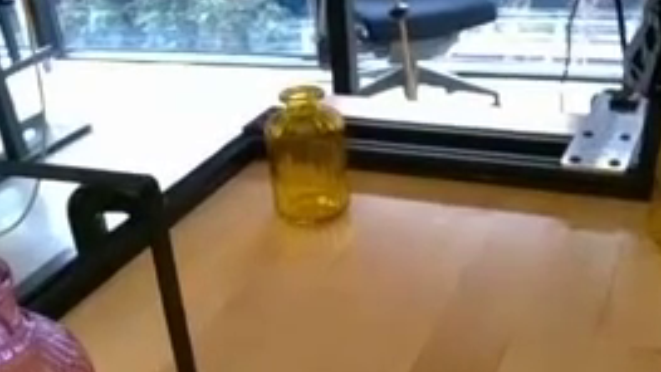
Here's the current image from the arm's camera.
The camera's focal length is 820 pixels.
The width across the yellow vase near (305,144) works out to 59 millimetres.
